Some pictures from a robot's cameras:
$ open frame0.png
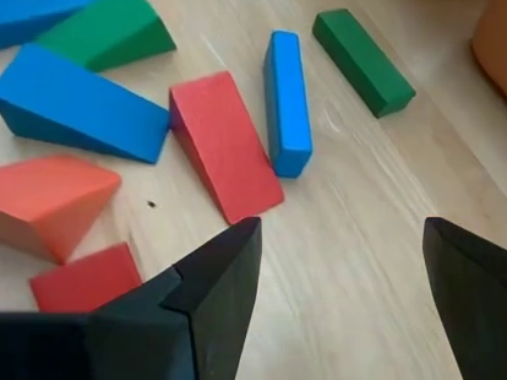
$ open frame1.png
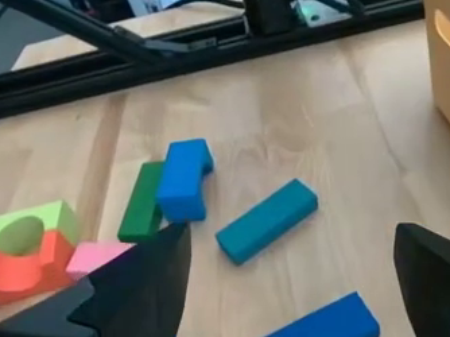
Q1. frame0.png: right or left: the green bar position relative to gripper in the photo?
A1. right

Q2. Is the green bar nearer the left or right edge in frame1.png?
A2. left

